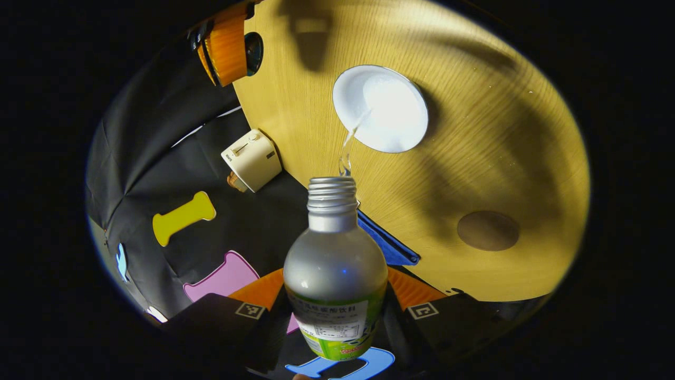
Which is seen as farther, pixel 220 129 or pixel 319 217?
pixel 220 129

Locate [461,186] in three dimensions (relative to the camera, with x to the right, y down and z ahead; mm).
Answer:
(147, -8, 160)

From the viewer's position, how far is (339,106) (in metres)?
0.137

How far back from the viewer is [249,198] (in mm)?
566

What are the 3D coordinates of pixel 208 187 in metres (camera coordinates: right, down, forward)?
(-0.532, -0.021, 0.551)

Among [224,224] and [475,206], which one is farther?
[224,224]

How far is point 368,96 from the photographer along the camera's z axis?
11.7 cm

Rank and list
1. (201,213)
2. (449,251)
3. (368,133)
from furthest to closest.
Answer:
(201,213) > (449,251) > (368,133)

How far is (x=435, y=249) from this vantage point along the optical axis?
315 mm

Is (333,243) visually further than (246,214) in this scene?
No

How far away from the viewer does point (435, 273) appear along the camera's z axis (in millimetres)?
405

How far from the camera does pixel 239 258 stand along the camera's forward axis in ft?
1.346

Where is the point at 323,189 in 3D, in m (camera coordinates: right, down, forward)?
(-0.007, -0.001, 0.085)

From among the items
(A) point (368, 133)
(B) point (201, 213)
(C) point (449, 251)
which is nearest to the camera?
(A) point (368, 133)

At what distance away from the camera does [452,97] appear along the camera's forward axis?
94mm

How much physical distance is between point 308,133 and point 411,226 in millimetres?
300

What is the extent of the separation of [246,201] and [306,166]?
28.6cm

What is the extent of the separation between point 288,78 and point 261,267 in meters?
0.527

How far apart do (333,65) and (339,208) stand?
185 millimetres

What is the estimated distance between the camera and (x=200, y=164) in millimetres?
578

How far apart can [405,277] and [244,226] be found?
53.1cm

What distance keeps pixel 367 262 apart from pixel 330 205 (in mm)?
40

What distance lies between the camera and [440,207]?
0.708ft
